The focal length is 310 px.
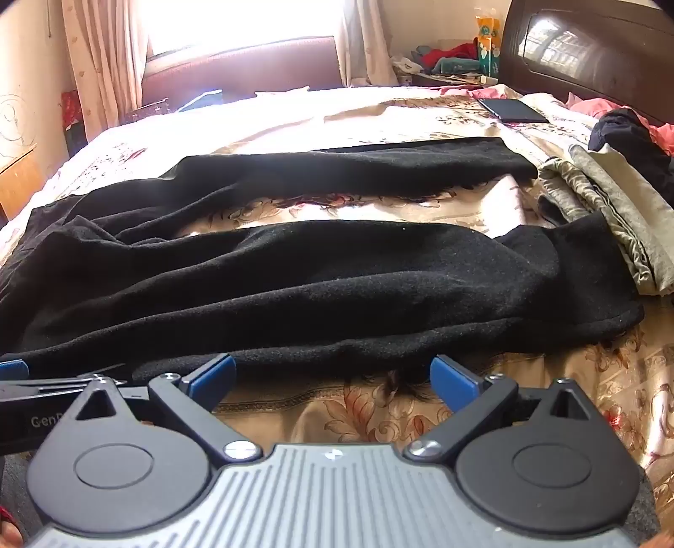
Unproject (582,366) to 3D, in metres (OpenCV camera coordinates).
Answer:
(0.182, 0.059, 0.174)

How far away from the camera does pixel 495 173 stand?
0.348m

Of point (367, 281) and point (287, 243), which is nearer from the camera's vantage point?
point (367, 281)

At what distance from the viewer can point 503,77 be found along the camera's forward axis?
1.120m

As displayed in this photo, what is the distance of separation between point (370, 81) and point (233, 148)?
1.649 m

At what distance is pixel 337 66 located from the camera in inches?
66.61

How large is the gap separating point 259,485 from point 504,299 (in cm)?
17.6

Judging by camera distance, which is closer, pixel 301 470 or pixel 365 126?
pixel 301 470

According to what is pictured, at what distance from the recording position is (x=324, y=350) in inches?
6.92

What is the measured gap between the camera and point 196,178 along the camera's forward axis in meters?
0.352

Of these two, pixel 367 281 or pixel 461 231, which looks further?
pixel 461 231

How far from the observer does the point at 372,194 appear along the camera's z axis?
350 millimetres

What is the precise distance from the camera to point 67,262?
0.244 metres

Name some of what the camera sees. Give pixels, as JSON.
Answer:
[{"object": "dark garment", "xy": [632, 139]}, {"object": "dark headboard", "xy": [590, 51]}]

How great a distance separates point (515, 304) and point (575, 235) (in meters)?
0.149

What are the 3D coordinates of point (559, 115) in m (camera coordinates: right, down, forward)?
(0.645, -0.494, 0.632)

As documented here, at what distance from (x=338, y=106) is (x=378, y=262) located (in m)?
0.626

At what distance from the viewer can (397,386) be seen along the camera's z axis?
0.182 m
